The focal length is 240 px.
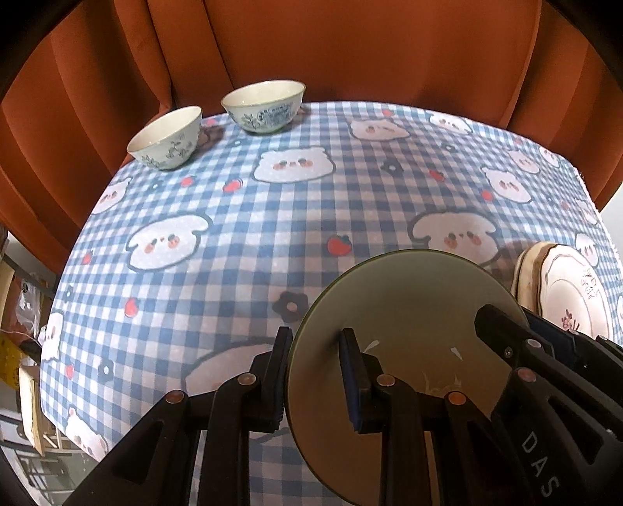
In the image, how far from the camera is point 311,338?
0.100m

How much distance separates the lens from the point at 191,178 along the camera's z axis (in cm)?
28.7

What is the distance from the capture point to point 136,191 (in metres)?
0.290

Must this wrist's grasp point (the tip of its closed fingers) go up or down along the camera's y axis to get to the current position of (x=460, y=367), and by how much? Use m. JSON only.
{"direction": "down", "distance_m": 0.022}

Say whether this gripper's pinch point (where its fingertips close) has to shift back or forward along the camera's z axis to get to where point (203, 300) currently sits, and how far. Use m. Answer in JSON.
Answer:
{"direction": "forward", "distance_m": 0.068}

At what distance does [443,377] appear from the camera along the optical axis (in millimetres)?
119

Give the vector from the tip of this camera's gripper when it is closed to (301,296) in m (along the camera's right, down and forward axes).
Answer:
(-0.009, -0.015, 0.068)

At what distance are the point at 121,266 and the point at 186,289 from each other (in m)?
0.116

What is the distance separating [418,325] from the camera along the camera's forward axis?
12.3 centimetres

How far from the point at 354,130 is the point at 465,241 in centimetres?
24.1

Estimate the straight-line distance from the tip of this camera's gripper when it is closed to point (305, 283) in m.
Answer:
0.078

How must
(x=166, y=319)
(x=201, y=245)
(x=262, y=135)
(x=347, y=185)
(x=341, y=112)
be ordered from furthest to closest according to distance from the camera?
(x=341, y=112) > (x=262, y=135) > (x=347, y=185) > (x=201, y=245) > (x=166, y=319)

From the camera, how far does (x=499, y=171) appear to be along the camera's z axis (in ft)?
0.950

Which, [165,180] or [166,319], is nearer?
[166,319]

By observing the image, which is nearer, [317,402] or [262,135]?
[317,402]

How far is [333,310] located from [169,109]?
47.3 cm

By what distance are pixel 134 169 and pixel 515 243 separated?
0.619 meters

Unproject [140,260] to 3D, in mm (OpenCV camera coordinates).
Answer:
(-199, -14, 224)

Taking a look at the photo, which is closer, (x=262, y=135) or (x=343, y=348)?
(x=343, y=348)

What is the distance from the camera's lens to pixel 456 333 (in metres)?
0.118

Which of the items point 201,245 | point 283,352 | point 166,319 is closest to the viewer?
point 283,352

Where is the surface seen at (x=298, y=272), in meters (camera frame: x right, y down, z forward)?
(-0.013, 0.000, 0.209)

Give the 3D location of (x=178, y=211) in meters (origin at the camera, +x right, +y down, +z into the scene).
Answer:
(-0.167, -0.076, 0.257)

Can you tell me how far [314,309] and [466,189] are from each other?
29.1 cm

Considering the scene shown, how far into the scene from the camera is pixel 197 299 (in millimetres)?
200

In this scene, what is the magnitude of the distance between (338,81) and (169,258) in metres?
0.414

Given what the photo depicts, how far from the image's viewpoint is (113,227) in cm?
25.6
